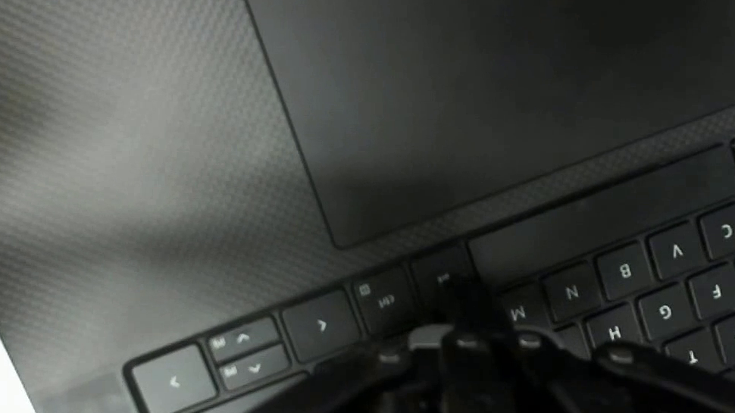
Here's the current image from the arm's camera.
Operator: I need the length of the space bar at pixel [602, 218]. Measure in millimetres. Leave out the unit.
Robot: 92
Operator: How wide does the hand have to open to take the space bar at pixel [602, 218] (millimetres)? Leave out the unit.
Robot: 17
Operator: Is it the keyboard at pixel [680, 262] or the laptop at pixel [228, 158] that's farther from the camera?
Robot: keyboard
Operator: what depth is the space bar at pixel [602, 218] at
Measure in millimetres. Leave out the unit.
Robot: 176
